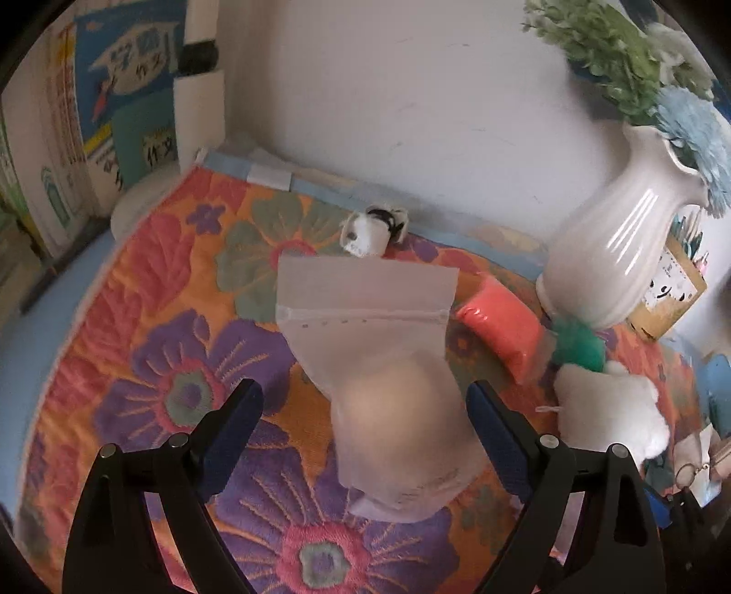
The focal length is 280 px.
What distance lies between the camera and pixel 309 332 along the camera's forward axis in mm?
113

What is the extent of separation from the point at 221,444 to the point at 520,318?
0.537ft

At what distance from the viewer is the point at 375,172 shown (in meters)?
0.258

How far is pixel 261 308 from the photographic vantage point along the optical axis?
0.148 m

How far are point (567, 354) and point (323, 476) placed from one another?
0.164 meters

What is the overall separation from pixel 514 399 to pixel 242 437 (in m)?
0.146

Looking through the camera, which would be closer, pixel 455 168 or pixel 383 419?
pixel 383 419

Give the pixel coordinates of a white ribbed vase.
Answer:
(612, 247)

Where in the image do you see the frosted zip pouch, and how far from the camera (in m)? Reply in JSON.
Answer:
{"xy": [379, 366], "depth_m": 0.106}

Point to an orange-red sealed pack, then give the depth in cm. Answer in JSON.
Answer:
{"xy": [500, 320], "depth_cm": 14.8}

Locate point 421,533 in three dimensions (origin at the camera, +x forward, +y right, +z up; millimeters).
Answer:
(93, 26, -101)

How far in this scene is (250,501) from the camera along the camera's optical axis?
0.089 m

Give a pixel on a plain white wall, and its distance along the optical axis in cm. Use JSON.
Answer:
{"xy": [411, 92], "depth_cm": 18.9}

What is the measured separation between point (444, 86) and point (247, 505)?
0.307 metres

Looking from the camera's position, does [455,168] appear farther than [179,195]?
Yes

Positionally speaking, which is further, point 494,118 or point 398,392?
point 494,118

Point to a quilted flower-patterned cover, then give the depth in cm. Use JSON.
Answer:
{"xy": [183, 320], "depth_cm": 13.3}

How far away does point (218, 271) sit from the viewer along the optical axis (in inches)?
6.08

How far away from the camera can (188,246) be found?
0.494 ft

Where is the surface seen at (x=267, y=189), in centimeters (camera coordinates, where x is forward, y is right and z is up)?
(19.0, -7.2, 8.7)

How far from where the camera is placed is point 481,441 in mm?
89

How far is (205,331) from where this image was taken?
0.435 ft
